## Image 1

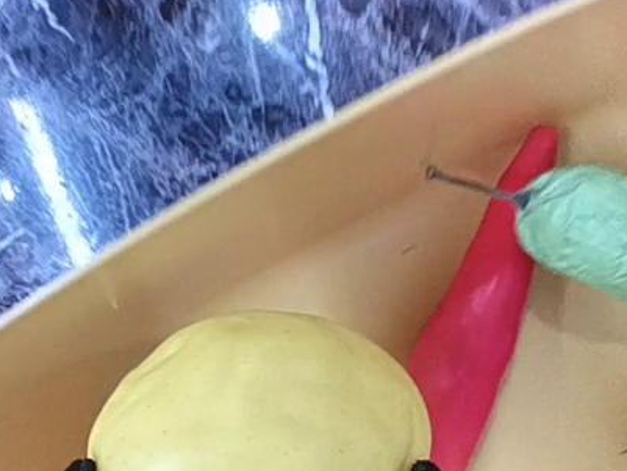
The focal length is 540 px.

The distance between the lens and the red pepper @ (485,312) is 7 in.
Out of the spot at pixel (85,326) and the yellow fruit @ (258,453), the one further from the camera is the spot at pixel (85,326).
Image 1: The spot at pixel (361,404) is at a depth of 4 in.
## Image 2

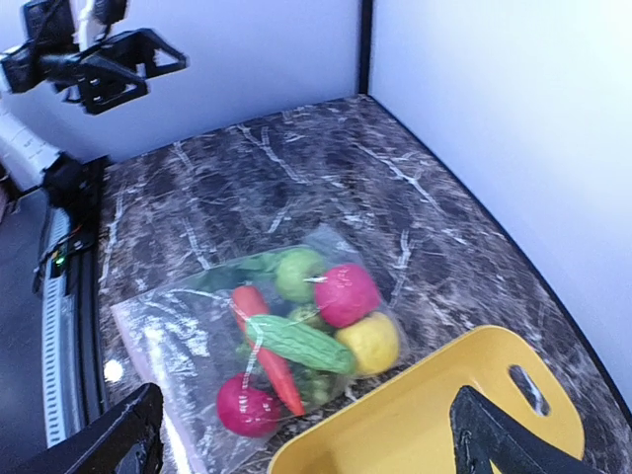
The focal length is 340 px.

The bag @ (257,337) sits 14 in from the camera.
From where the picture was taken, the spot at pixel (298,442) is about 11 in away.
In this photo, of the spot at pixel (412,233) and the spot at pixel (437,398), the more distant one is the spot at pixel (412,233).
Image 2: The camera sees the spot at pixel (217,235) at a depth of 23 in.
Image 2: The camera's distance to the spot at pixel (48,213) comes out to 25 in.
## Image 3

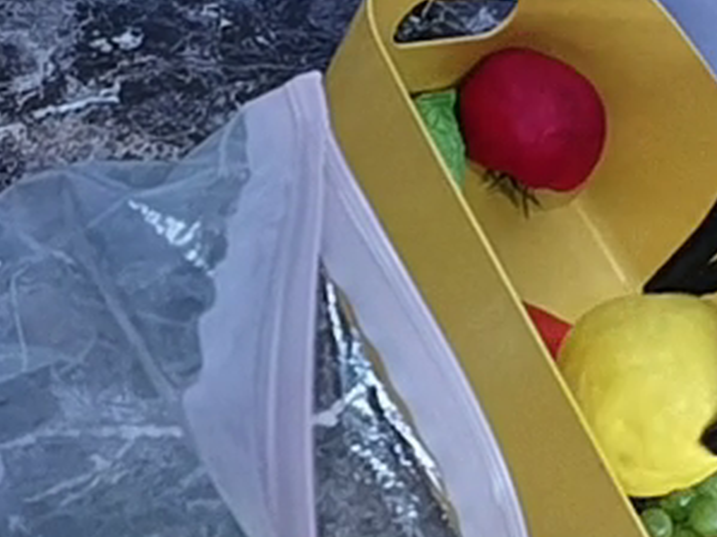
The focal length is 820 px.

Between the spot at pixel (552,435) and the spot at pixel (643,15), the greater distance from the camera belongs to the spot at pixel (643,15).
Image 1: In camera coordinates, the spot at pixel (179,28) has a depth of 9 in.
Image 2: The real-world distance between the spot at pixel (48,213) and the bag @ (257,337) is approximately 25 in.
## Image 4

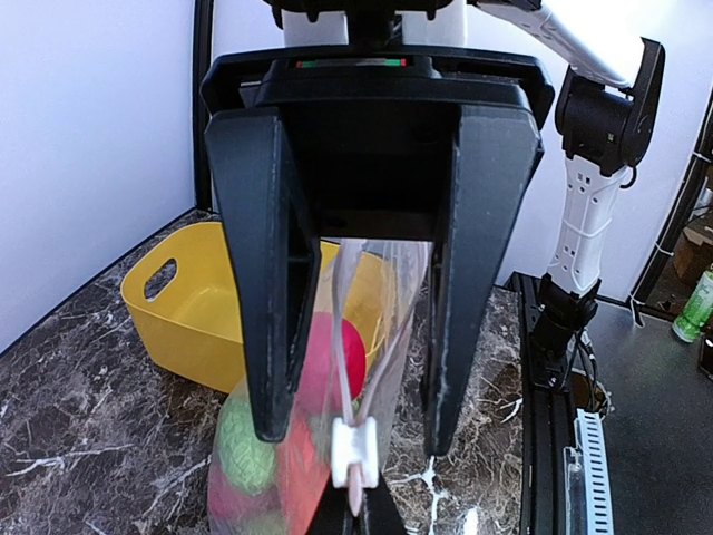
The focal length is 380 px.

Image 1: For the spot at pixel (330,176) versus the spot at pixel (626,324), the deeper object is the spot at pixel (626,324).
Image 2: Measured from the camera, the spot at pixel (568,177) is 16 in away.
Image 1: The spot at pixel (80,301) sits 4 in from the camera.
